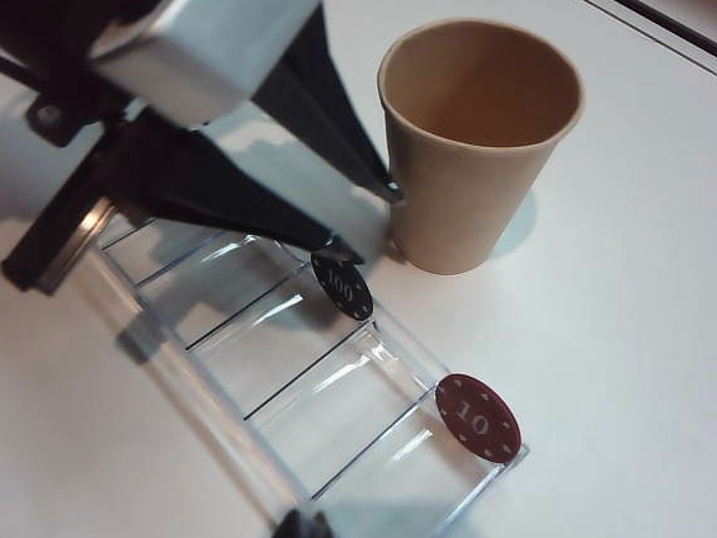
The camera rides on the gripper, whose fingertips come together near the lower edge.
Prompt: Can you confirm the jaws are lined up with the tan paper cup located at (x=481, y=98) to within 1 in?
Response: nope

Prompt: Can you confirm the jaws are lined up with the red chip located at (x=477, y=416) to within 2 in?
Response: nope

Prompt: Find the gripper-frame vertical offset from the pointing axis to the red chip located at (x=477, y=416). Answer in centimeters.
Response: down: 7.4

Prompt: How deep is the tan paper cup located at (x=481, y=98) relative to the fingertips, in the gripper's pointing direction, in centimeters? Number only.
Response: 20.3

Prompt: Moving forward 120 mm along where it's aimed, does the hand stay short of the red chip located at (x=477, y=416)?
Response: nope

